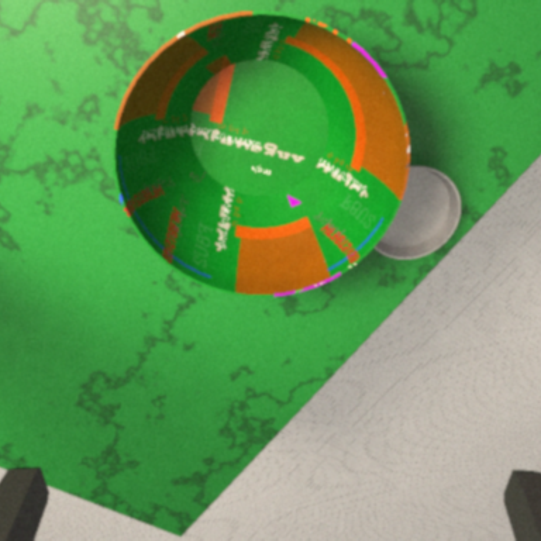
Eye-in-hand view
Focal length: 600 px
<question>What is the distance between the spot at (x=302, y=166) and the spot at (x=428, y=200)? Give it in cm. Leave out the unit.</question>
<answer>10</answer>
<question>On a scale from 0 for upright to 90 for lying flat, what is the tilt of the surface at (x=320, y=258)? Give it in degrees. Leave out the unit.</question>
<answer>16</answer>
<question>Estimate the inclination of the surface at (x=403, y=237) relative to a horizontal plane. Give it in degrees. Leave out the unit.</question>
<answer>0</answer>
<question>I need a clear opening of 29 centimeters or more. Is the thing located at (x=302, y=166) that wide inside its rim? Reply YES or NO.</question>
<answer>NO.</answer>
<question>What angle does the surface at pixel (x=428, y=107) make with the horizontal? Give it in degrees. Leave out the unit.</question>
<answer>0</answer>
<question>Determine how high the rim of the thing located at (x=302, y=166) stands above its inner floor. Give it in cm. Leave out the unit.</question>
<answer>8</answer>
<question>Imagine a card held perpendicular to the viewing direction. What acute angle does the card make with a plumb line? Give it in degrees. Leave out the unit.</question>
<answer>61</answer>
